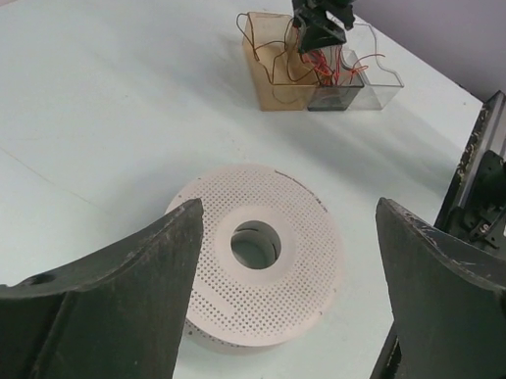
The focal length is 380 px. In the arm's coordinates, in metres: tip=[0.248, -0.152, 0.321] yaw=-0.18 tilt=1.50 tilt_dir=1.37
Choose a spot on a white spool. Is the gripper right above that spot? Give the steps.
White spool: pixel (258, 208)
Where the gripper would land: (212, 334)
Offset right in the image ≈ 0.037 m
Offset up in the image ≈ 0.134 m
Image right, in the arm's axes = (cos(yaw), sin(yaw)) = (cos(-0.18), sin(-0.18)) = (0.984, -0.179)
Image up, in the arm's axes = (-sin(yaw), cos(yaw)) = (0.179, 0.984)
Move = offset right × image right + offset up × image up = 0.037 × (0.984, -0.179) + 0.134 × (0.179, 0.984) = (0.060, 0.125) m
New position = tip + move = (0.248, -0.152) + (0.060, 0.125) = (0.308, -0.027) m
Distance to move = √(0.060² + 0.125²) = 0.139 m
Lined up (within 0.02 m)? 0.139 ≥ 0.02, so no
